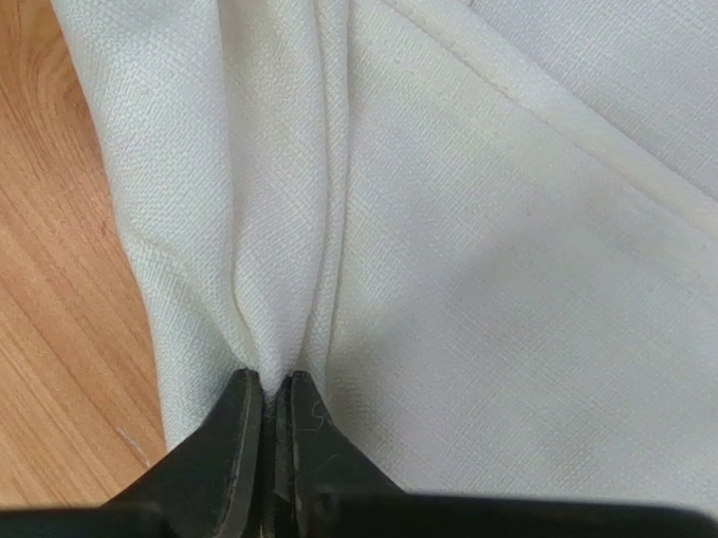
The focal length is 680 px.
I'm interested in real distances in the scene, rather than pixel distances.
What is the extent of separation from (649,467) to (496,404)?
0.036 meters

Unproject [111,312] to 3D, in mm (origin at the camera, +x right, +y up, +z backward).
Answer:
(-59, -10, -155)

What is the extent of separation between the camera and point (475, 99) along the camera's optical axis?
0.146 meters

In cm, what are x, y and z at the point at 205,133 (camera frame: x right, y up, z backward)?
(-2.8, 2.5, -12.3)

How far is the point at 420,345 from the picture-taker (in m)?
0.151

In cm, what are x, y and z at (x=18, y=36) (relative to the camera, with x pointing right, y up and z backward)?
(-7.7, 5.3, -14.7)

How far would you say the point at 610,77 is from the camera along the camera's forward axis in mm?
148

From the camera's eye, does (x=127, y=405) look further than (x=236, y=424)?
Yes

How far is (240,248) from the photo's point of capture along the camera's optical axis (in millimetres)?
129

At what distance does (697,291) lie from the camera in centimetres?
15.2

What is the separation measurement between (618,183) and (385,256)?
0.161 feet

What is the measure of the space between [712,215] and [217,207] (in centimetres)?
10.0

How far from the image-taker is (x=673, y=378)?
0.503ft

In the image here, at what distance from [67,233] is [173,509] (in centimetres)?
9.9

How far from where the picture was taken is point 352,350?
5.89 inches

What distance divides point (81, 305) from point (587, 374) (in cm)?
11.5

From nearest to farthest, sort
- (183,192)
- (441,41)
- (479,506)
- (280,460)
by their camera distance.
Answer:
(479,506) → (280,460) → (183,192) → (441,41)

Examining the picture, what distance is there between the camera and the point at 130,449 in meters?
0.160

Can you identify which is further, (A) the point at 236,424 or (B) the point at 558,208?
(B) the point at 558,208

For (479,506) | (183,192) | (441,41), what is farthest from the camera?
(441,41)

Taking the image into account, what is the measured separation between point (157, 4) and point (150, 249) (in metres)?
0.045

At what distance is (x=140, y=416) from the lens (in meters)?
0.159

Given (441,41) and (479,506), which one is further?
(441,41)
